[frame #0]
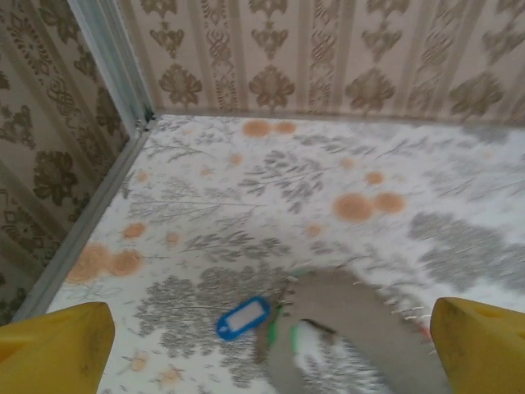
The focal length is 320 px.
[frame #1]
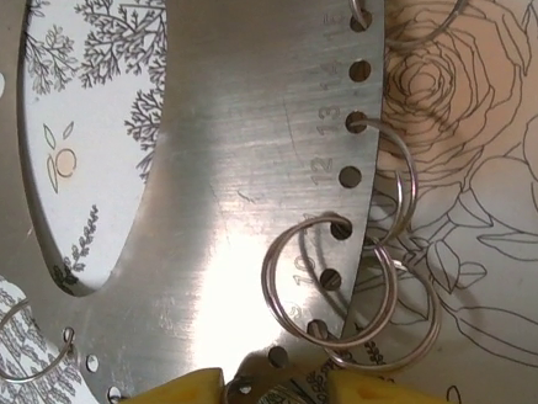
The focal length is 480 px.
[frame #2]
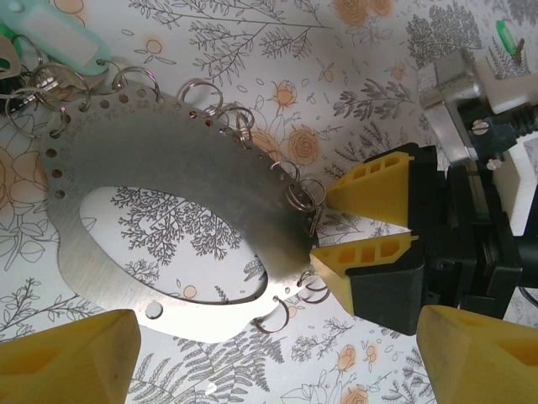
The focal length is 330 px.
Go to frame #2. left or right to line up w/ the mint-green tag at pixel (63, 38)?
Left
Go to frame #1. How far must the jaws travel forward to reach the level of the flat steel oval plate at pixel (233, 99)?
~3 centimeters
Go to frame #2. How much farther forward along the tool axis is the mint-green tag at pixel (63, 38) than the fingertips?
~11 centimeters
